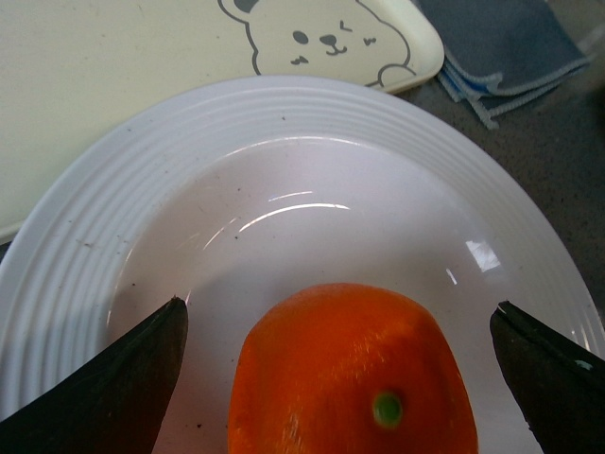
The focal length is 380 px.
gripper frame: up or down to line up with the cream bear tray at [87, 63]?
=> The gripper should go up.
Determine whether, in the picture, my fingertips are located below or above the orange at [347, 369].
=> The fingertips appear above the orange at [347, 369] in the picture.
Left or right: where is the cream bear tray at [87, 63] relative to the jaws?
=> For the cream bear tray at [87, 63], it's left.
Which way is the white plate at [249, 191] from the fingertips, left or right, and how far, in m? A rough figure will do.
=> It comes to 0.03 meters to the left.
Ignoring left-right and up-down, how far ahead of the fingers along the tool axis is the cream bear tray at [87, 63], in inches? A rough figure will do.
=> 4 inches forward.
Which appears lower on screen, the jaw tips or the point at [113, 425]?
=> In the photo, the point at [113, 425] appears lower than the jaw tips.
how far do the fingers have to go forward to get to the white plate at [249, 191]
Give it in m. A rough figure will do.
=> 0.06 meters along the approach axis.
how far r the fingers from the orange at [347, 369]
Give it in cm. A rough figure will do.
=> 2 centimeters, roughly.
